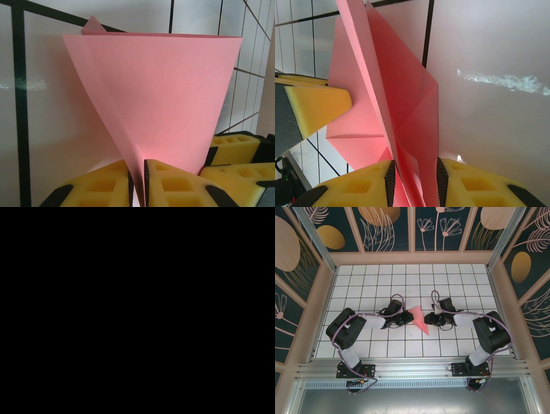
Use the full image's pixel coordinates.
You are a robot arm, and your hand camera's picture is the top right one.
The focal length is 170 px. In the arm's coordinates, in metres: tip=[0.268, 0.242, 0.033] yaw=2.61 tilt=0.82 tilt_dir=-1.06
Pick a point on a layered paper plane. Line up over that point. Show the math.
Layered paper plane: at (403, 107)
Going straight down, the gripper lands at: (438, 156)
Error right in the image ~ -0.024 m
Error up in the image ~ 0.030 m
Image right, in the arm's axes = (cos(yaw), sin(yaw)) = (cos(2.61), sin(2.61)) = (-0.862, 0.507)
Image up, in the arm's axes = (-sin(yaw), cos(yaw)) = (-0.507, -0.862)
Move = error right * image right + error up * image up = -0.024 * (-0.862, 0.507) + 0.030 * (-0.507, -0.862) = (0.005, -0.038) m
New position = tip + move = (0.268, 0.242) + (0.005, -0.038) = (0.273, 0.204) m
Distance to move = sqrt(0.005**2 + (-0.038)**2) = 0.038 m
Lined up already (within 0.02 m)? 0.038 >= 0.02, so no
